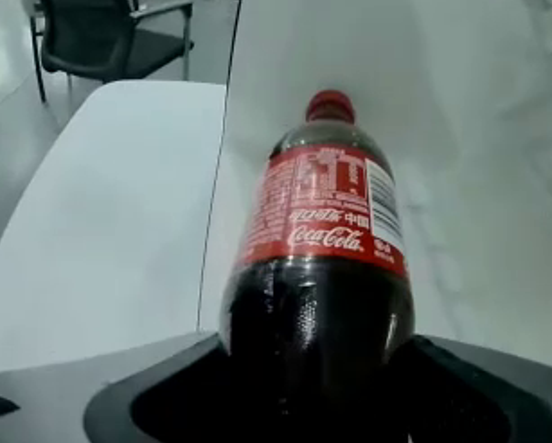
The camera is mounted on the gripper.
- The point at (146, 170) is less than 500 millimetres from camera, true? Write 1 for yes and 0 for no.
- 1
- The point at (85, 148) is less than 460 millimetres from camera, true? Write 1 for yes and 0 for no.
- 1
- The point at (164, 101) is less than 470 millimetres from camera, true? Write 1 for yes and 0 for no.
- 1
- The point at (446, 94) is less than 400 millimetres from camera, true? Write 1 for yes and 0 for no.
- 1
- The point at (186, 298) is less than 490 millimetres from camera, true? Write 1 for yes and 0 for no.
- 1
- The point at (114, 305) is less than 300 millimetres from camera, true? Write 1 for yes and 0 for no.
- 1
